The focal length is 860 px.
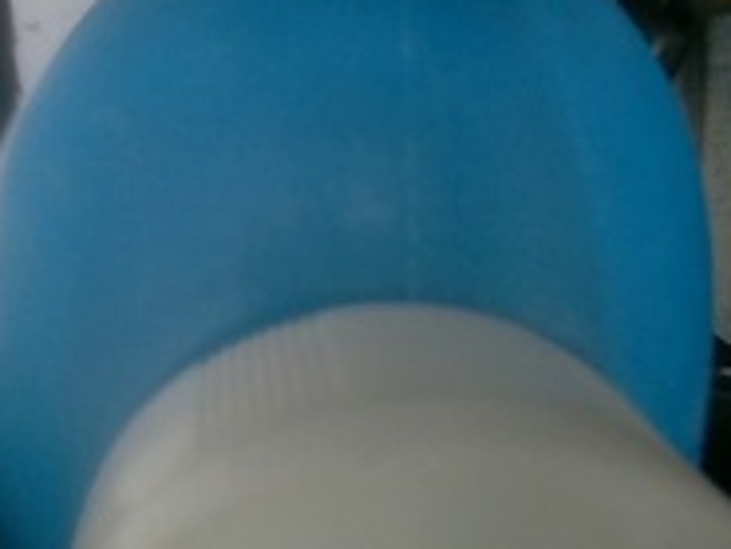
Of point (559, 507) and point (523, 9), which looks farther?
point (523, 9)

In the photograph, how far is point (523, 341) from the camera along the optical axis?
75 millimetres

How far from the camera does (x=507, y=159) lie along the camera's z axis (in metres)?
0.08

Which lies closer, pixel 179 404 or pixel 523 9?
pixel 179 404

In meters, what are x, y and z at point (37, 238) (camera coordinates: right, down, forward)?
(-0.032, -0.004, 0.080)

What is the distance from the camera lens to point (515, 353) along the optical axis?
0.238 feet

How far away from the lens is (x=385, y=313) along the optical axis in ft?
0.24

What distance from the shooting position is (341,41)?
0.08 meters

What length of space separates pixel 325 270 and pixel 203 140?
0.02 metres

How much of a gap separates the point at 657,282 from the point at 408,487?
4.2 cm

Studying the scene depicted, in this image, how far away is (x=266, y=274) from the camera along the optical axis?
0.254 feet

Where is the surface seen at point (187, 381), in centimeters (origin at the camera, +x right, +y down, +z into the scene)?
(-1.5, 0.9, 7.1)

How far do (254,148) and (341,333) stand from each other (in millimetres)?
20

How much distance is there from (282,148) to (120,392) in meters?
0.03

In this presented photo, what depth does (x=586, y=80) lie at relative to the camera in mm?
89

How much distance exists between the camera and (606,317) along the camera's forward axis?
85mm

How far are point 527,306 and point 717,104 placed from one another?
0.37 metres

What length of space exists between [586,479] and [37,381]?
0.05 m

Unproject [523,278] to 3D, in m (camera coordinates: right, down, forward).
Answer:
(0.014, 0.000, 0.082)

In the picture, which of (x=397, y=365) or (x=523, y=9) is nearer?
(x=397, y=365)

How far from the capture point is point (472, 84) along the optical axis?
8.4 cm
